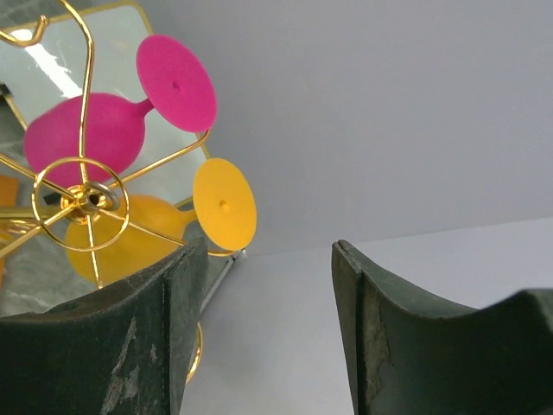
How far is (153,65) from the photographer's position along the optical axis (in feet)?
0.790

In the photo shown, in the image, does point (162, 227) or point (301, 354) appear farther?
point (301, 354)

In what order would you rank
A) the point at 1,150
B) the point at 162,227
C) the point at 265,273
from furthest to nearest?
the point at 265,273 > the point at 1,150 > the point at 162,227

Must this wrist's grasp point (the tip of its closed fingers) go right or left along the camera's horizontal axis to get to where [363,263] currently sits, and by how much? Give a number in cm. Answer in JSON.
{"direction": "right", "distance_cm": 2.9}

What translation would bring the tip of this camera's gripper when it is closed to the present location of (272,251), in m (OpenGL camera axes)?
(-0.021, -0.089, -0.632)

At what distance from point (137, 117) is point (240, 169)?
15.90 inches

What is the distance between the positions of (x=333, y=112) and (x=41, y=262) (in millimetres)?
477

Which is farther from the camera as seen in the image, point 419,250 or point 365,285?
point 419,250

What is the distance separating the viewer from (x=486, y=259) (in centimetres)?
49.6

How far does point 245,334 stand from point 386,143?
408 millimetres

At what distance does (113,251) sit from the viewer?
1.018ft

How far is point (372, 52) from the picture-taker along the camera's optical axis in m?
0.478

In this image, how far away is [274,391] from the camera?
482mm

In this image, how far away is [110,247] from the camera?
0.310 meters

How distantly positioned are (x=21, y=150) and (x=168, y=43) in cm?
34.0

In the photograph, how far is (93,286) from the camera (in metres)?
0.503

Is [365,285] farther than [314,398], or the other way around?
[314,398]

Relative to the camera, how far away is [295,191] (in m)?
0.666

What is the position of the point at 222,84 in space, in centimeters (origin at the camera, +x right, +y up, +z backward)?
(-10.6, 21.1, -59.3)

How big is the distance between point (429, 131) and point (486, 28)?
14.6 centimetres

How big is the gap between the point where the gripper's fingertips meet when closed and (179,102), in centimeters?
15.9

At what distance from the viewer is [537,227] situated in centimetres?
49.9

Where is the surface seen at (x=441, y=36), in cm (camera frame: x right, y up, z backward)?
(20.7, 21.9, -43.8)

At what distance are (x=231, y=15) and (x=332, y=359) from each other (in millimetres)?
534

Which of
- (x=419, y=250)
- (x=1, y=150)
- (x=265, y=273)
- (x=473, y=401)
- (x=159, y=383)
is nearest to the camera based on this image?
(x=473, y=401)

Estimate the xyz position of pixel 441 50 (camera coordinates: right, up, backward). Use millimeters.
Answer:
(210, 205, -447)

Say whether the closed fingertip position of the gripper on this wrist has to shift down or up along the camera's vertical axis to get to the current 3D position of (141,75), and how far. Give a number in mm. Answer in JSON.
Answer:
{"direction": "up", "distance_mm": 104}
